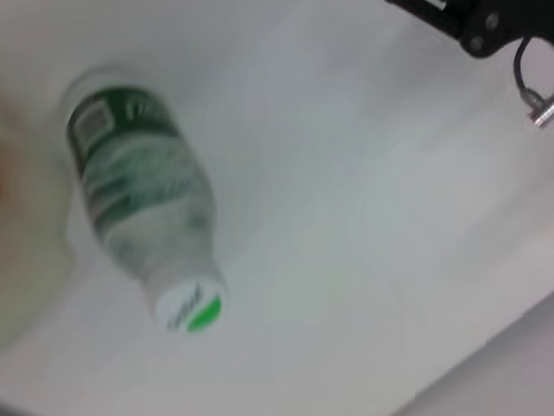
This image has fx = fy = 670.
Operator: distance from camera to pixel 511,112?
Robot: 51.8 centimeters
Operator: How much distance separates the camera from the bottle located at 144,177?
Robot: 29.8 centimeters
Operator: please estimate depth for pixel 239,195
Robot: 46.9 centimeters
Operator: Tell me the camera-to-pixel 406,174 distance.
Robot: 51.6 centimeters
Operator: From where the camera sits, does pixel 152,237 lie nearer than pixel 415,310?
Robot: Yes
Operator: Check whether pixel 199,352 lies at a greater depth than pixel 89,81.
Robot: Yes
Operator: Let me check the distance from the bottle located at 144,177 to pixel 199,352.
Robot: 28.4 centimeters
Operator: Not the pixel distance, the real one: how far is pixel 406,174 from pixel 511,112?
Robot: 9.2 centimeters
